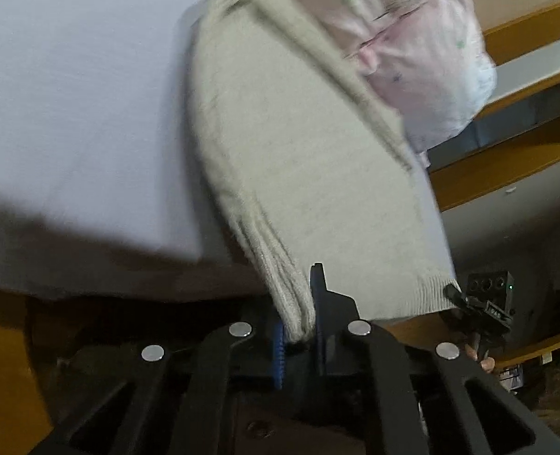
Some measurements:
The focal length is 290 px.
### Along the viewing direction, how far away is the pink patterned garment at column 416, row 40? A rough figure will do.
45 centimetres

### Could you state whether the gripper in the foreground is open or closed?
The gripper appears to be closed on the cream fabric.

### What is the true 3D distance from point column 122, row 98 to point column 515, row 177? A rough figure will do.
222 centimetres

### Straight-line distance, the cream knit garment at column 301, row 141 to the pink patterned garment at column 416, row 40? A rough figure will do.
46 centimetres

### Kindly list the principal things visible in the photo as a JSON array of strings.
["cream knitted item", "pale lavender fabric-covered surface", "pink and white patterned fabric", "black gripper in the foreground", "dark mechanical device at the right", "orange-brown wooden surfaces"]

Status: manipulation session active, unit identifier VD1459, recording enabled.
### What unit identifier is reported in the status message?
VD1459

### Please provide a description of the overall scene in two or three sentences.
A cream knitted item hangs over the edge of a surface covered in pale lavender fabric, with a pink and white patterned fabric lying behind it. Black robotic parts with pale round fasteners appear in the foreground, and another dark mechanical device is visible at the right. Orange-brown wooden surfaces and a dark area can be seen below and to the side.

### What is the depth value of the cream knit garment at column 301, row 141? A rough figure will do.
22 centimetres

